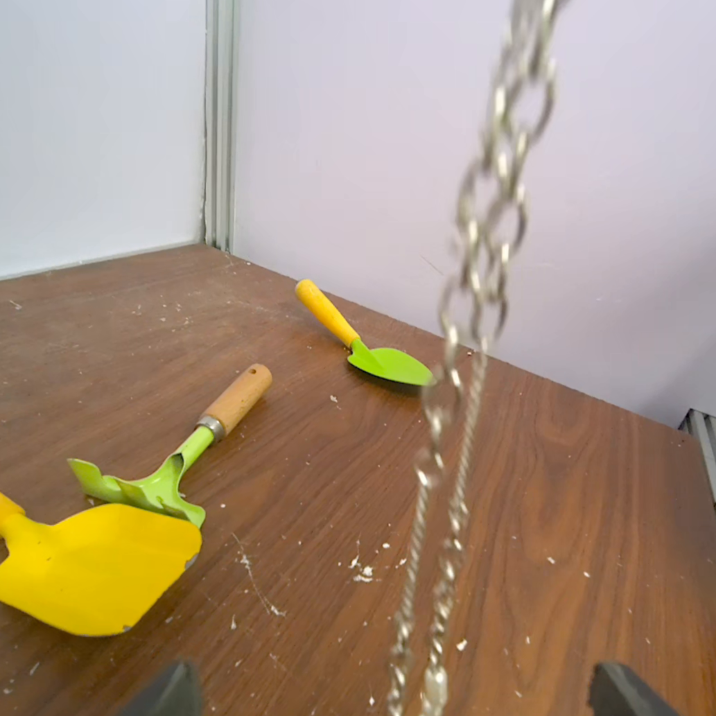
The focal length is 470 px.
Cropping away the lower part of the picture bit by bit, which of the green toy trowel @ (385,363) or the yellow spade @ (85,574) is the last to remain?
The green toy trowel
Would it be correct to say the green toy trowel @ (385,363) sits farther from the lens than the yellow spade @ (85,574)?
Yes
In the camera's view, should the gripper head right or left to get from the green toy trowel @ (385,363) to the yellow spade @ (85,574)?
Left
To bring the green toy trowel @ (385,363) into the middle of the view after focusing on the yellow spade @ (85,574), should I tell the operator to pan left or right?
Right
